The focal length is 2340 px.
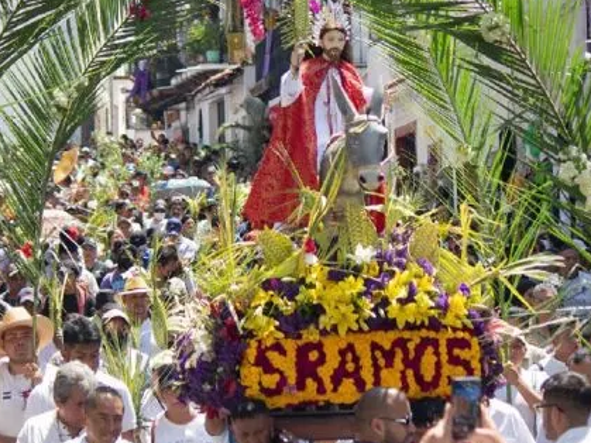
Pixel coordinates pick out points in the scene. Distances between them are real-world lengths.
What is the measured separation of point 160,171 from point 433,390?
1332 inches

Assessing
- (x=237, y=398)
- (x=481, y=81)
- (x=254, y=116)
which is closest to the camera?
(x=237, y=398)

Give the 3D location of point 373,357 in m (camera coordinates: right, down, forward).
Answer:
(0.30, 0.53, 9.23)

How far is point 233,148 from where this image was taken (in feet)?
144

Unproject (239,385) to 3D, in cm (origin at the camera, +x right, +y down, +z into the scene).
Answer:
(-22, 64, 917)

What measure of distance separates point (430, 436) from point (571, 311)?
3.55 metres

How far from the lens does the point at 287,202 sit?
11.3 metres

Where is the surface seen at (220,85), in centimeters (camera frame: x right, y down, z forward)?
(-181, -329, 5668)

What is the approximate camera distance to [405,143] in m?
34.3

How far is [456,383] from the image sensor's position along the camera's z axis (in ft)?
24.7

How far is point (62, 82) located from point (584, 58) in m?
2.62

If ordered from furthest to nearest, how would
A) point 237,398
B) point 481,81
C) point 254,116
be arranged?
1. point 254,116
2. point 481,81
3. point 237,398

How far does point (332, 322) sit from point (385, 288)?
0.98 ft

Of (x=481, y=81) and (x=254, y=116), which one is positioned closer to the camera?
(x=481, y=81)

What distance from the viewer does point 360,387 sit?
9.18m

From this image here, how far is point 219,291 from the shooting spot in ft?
31.1

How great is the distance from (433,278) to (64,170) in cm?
3436

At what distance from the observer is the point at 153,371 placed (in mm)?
10797

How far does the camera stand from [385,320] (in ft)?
30.5

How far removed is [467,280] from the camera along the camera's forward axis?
969 centimetres

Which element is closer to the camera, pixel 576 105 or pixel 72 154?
pixel 576 105

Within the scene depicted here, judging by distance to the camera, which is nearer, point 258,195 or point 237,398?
point 237,398

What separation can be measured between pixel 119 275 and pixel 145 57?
23.8ft
